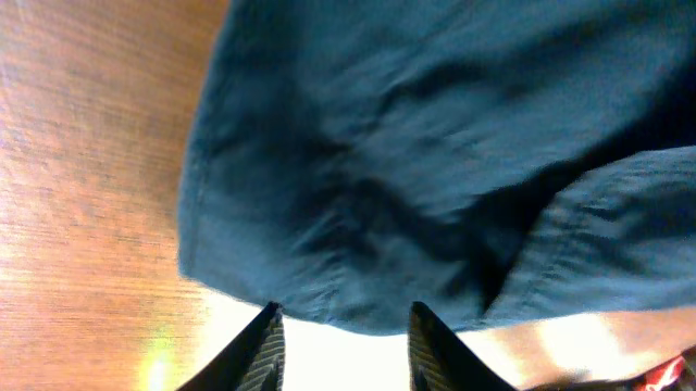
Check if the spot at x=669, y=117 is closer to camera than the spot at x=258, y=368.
no
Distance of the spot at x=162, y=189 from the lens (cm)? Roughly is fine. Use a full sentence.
The spot at x=162, y=189 appears at a camera distance of 9 centimeters.
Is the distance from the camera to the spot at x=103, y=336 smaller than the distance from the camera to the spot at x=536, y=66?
no
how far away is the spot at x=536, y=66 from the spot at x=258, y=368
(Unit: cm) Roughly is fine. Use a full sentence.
A string stretched from the spot at x=258, y=368 to the spot at x=536, y=66 would measure 9 centimeters.
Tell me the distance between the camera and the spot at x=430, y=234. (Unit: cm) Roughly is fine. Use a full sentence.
The spot at x=430, y=234 is at a depth of 12 centimeters.
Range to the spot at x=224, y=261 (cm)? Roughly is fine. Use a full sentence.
The distance from the camera to the spot at x=224, y=261 comes out to 10 centimeters.
